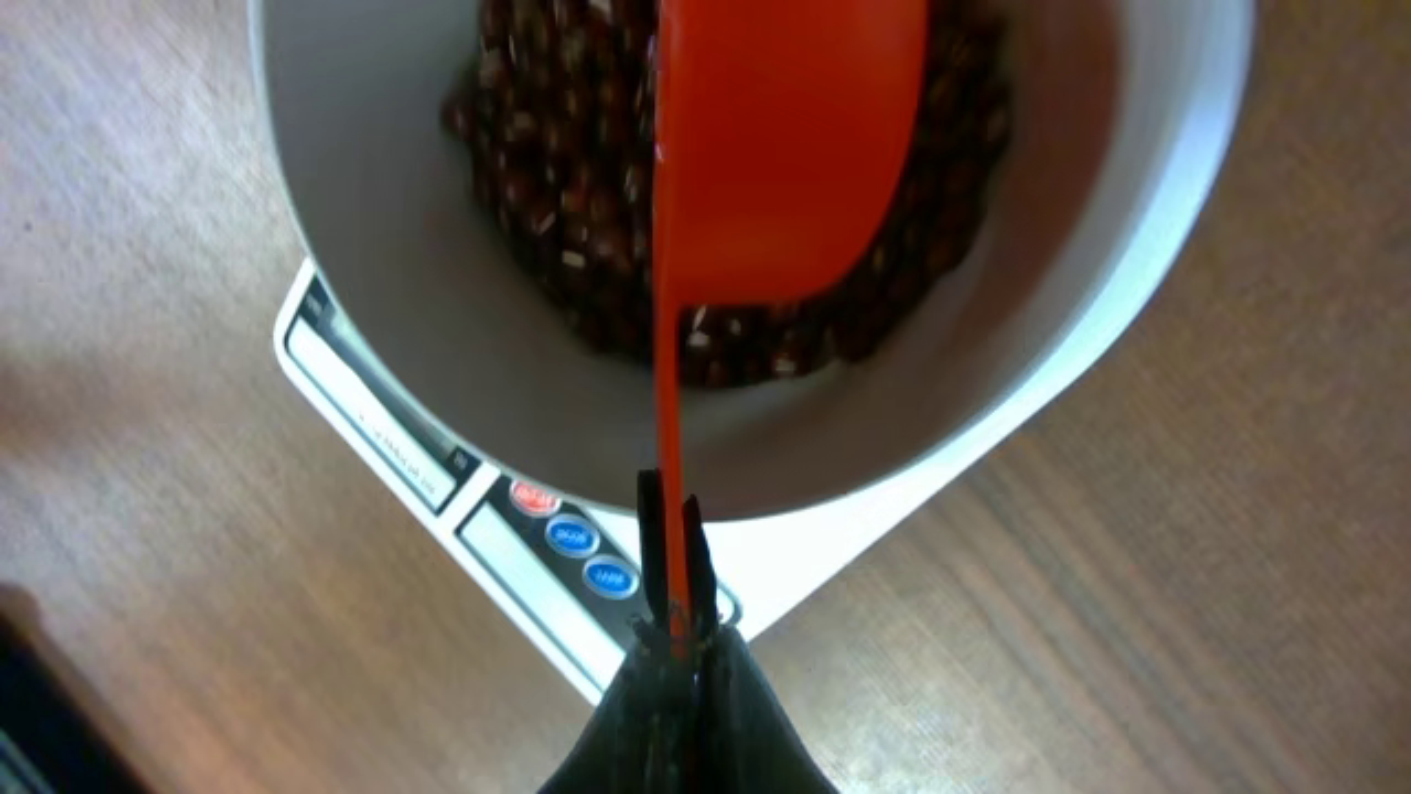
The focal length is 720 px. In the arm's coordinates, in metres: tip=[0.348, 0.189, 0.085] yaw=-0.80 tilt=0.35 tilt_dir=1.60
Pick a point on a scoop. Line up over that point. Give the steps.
Scoop: at (785, 73)
Where the gripper would land: (796, 463)
Gap right in the picture ≈ 0.005 m
Gap up in the picture ≈ 0.077 m
Picture right, in the arm's axes = (cos(yaw), sin(yaw)) = (cos(-0.80), sin(-0.80)) = (0.697, -0.717)
Picture up, in the arm's axes = (-sin(yaw), cos(yaw)) = (0.717, 0.697)
Move = gap right · picture right + gap up · picture up = 0.005 · (0.697, -0.717) + 0.077 · (0.717, 0.697) = (0.059, 0.050) m
New position = tip + move = (0.348, 0.189) + (0.059, 0.050) = (0.407, 0.239) m
Distance to move = √(0.059² + 0.050²) = 0.077 m
Lined up before the move (within 0.02 m)? 0.077 ≥ 0.02, so no
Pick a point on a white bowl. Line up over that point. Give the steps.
White bowl: at (796, 462)
Where the gripper would land: (796, 463)
Gap right in the picture ≈ 0.008 m
Gap up in the picture ≈ 0.019 m
Picture right, in the arm's axes = (cos(yaw), sin(yaw)) = (cos(-0.80), sin(-0.80)) = (0.697, -0.717)
Picture up, in the arm's axes = (-sin(yaw), cos(yaw)) = (0.717, 0.697)
Move = gap right · picture right + gap up · picture up = 0.008 · (0.697, -0.717) + 0.019 · (0.717, 0.697) = (0.019, 0.008) m
New position = tip + move = (0.348, 0.189) + (0.019, 0.008) = (0.367, 0.197) m
Distance to move = √(0.019² + 0.008²) = 0.021 m
Lined up before the move (within 0.02 m)? 0.021 ≥ 0.02, so no
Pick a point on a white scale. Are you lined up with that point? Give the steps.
White scale: at (545, 550)
Where the gripper would land: (796, 463)
Gap right in the picture ≈ -0.064 m
Gap up in the picture ≈ -0.026 m
Picture right, in the arm's axes = (cos(yaw), sin(yaw)) = (cos(-0.80), sin(-0.80)) = (0.697, -0.717)
Picture up, in the arm's axes = (-sin(yaw), cos(yaw)) = (0.717, 0.697)
Move = gap right · picture right + gap up · picture up = -0.064 · (0.697, -0.717) + (-0.026) · (0.717, 0.697) = (-0.063, 0.028) m
New position = tip + move = (0.348, 0.189) + (-0.063, 0.028) = (0.285, 0.217) m
Distance to move = √((-0.063)² + 0.028²) = 0.069 m
Lined up (within 0.02 m)? 0.069 ≥ 0.02, so no
